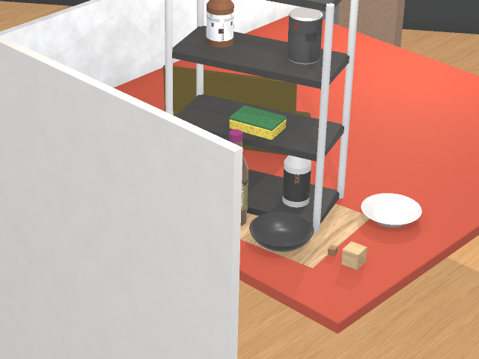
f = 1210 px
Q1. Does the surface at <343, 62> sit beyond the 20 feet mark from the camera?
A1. Nope.

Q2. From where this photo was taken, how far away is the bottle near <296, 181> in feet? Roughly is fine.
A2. 9 feet.

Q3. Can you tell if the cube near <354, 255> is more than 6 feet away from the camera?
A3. Yep.

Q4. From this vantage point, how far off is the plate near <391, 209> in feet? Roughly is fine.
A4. 9 feet.

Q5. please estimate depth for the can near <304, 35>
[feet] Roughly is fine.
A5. 9 feet.

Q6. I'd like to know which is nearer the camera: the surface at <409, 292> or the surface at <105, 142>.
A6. The surface at <105, 142>.

